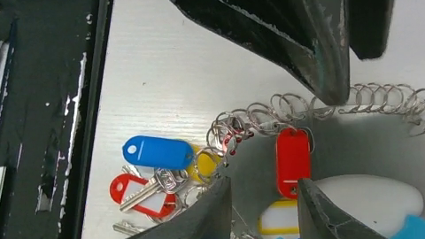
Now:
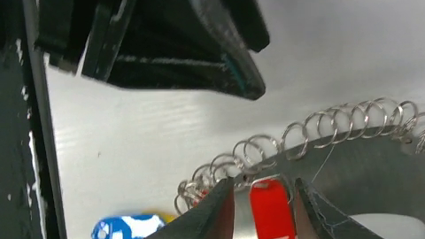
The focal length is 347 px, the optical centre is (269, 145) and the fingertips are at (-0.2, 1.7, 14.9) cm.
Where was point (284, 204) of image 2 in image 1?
[307, 150]
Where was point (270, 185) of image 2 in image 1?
[296, 133]
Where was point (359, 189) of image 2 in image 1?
[369, 155]
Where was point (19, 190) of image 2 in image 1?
[58, 100]
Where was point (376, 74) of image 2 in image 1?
[400, 64]
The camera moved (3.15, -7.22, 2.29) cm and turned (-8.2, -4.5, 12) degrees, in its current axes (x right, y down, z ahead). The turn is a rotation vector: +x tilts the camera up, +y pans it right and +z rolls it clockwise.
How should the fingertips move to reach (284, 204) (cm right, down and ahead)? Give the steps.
In image 1: (307, 150)
Lens distortion: small
Without the rotation = (307, 150) rotated by (8.2, 4.5, -12) degrees = (330, 89)
Disparity in y = 89 - 204 = -115 px
Pixels from centre = 89 - 145 = -56 px
Depth = (focal length × move down - pixels from centre × move ahead) / disparity = (347 × (-7.22) - (-56) × 2.29) / (-115) = (-2505.34 - (-128.24)) / (-115) = -2377.1 / (-115) = 20.7 cm
Right of the camera = (x - centre x) × depth / focal length = (284 - 269) × 20.7 / 347 = 0.9 cm
Down from the camera = (y - centre y) × depth / focal length = (204 - 145) × 20.7 / 347 = 3.5 cm
Offset = (right, down, depth) - fingertips = (0.9, 3.5, 20.7) - (-0.2, 1.7, 14.9) = (1.1, 1.8, 5.8) cm
Between the fingers? no
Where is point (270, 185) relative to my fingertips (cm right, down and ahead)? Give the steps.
In image 1: (296, 133)
Lens distortion: small
Without the rotation = (296, 133) rotated by (8.2, 4.5, -12) degrees = (316, 74)
Disparity in y = 74 - 185 = -111 px
Pixels from centre = 74 - 145 = -71 px
Depth = (focal length × move down - pixels from centre × move ahead) / disparity = (347 × (-7.22) - (-71) × 2.29) / (-111) = (-2505.34 - (-162.59)) / (-111) = -2342.75 / (-111) = 21.1 cm
Right of the camera = (x - centre x) × depth / focal length = (270 - 269) × 21.1 / 347 = 0.1 cm
Down from the camera = (y - centre y) × depth / focal length = (185 - 145) × 21.1 / 347 = 2.4 cm
Offset = (right, down, depth) - fingertips = (0.1, 2.4, 21.1) - (-0.2, 1.7, 14.9) = (0.3, 0.7, 6.2) cm
Between the fingers? no
